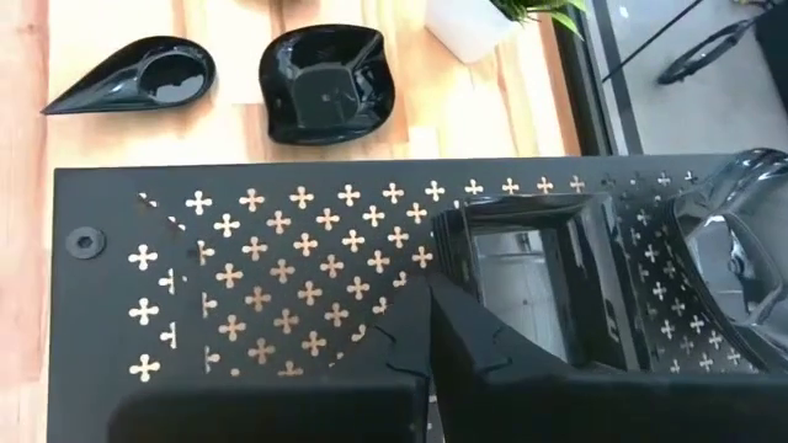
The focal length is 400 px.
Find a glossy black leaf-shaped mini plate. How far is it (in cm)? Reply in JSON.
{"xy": [326, 81], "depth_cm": 26.7}
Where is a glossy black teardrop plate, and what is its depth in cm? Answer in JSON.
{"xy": [156, 74], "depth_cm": 25.1}
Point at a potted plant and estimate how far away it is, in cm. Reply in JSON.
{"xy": [469, 23], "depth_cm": 28.7}
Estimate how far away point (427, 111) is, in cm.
31.0
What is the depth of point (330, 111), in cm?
26.4
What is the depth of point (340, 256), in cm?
13.0
